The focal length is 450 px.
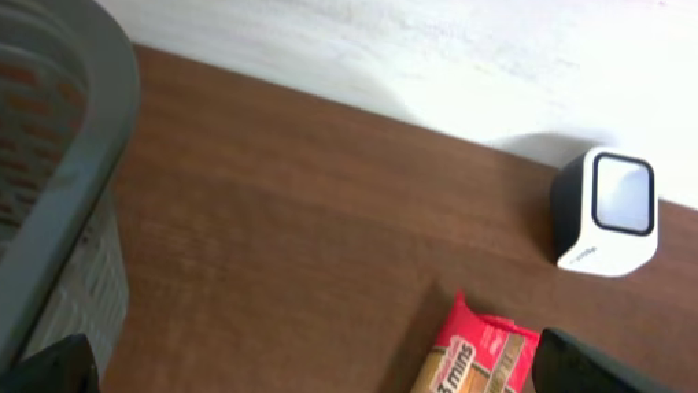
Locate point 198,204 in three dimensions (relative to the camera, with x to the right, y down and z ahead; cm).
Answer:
(-15.9, 0.9, 45.8)

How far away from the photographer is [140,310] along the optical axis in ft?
1.291

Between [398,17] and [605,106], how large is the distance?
0.827ft

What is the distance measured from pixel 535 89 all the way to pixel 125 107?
453 mm

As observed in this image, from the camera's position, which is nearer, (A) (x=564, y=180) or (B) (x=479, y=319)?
(B) (x=479, y=319)

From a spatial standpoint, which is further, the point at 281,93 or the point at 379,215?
the point at 281,93

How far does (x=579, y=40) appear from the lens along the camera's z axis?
448 millimetres

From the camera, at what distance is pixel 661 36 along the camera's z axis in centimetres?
43.0

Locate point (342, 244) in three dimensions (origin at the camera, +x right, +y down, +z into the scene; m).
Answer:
(-0.008, 0.051, 0.475)

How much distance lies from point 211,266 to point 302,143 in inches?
7.16

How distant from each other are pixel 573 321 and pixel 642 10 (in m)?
0.314

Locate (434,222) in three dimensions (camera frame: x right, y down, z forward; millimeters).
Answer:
(96, 30, 517)

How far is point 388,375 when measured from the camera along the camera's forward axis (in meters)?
0.420

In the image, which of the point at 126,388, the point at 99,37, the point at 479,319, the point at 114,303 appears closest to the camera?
the point at 99,37

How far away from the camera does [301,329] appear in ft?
1.381

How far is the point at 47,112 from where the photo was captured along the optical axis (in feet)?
0.800

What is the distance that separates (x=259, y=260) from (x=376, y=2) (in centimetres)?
28.5

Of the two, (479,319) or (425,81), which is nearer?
(479,319)

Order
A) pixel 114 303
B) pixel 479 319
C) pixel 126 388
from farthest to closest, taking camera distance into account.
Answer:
pixel 479 319 > pixel 126 388 > pixel 114 303

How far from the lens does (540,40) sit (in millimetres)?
455

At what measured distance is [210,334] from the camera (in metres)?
0.399

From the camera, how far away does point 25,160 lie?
0.289m

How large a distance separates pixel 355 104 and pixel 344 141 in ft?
0.203
